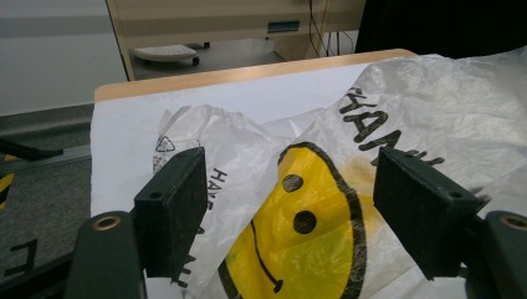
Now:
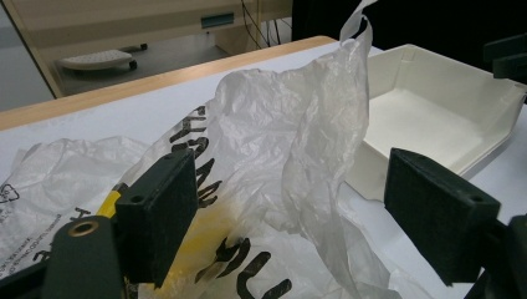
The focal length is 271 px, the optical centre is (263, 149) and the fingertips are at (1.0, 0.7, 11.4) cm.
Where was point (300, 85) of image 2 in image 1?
[487, 72]
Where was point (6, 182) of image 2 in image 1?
[164, 135]
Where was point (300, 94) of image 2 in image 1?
[489, 80]
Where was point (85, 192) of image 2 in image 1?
[222, 155]
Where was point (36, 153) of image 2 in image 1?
[187, 113]
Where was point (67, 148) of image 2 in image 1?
[213, 113]
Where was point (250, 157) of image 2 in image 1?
[447, 131]
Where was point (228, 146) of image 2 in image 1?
[416, 120]
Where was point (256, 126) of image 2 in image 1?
[442, 105]
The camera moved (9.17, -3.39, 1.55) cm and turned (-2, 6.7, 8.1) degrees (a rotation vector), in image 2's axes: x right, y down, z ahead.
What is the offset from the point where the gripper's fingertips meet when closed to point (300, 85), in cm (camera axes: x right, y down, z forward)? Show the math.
Same point in image 1: (487, 72)
Lens distortion: small
Corrected for the turn = (487, 72) rotated by (2, -6.7, -8.1) degrees = (428, 42)
Parallax in x = 428 − 300 = 128 px
Pixels from centre = 428 − 263 = 165 px
Depth = (focal length × move right − pixels from centre × move ahead) / parallax = (271 × 9.17 − 165 × 1.55) / 128 = (2485.07 − 255.75) / 128 = 2229.32 / 128 = 17.4 cm
Right of the camera = (x − centre x) × depth / focal length = (300 − 263) × 17.4 / 271 = 2.4 cm
Down from the camera = (y − centre y) × depth / focal length = (85 − 149) × 17.4 / 271 = -4.1 cm
Offset = (right, down, depth) − fingertips = (2.4, -4.1, 17.4) − (1.0, 0.7, 11.4) = (1.4, -4.8, 6.0) cm
Between the fingers? no
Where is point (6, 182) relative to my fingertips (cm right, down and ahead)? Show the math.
Same point in image 1: (164, 135)
Lens distortion: small
Corrected for the turn = (164, 135) rotated by (2, -6.7, -8.1) degrees = (124, 142)
Parallax in x = 124 − 6 = 118 px
Pixels from centre = 124 − 263 = -139 px
Depth = (focal length × move right − pixels from centre × move ahead) / parallax = (271 × 9.17 − (-139) × 1.55) / 118 = (2485.07 − (-215.45)) / 118 = 2700.52 / 118 = 22.9 cm
Right of the camera ≈ -22.0 cm
Down from the camera ≈ 2.8 cm
Offset = (right, down, depth) − fingertips = (-22.0, 2.8, 22.9) − (1.0, 0.7, 11.4) = (-23.0, 2.1, 11.5) cm
Between the fingers? no
